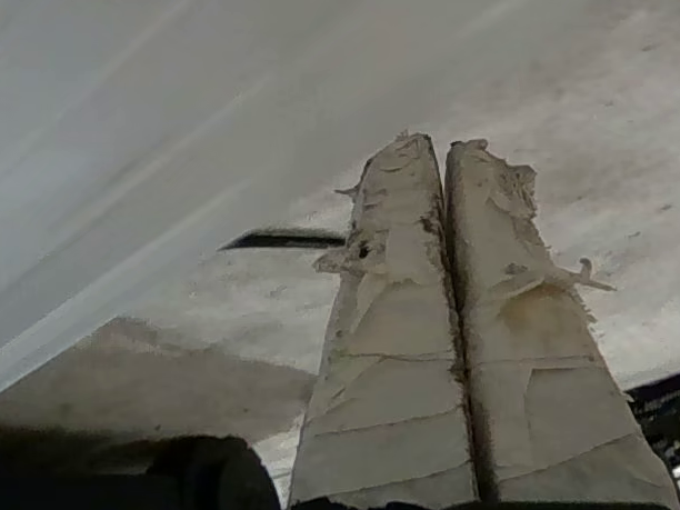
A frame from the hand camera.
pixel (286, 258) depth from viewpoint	14.8 inches
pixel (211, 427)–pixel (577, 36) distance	18.9 inches
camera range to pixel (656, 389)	36.3 inches
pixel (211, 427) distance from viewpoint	25.0 inches
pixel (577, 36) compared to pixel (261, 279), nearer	pixel (577, 36)
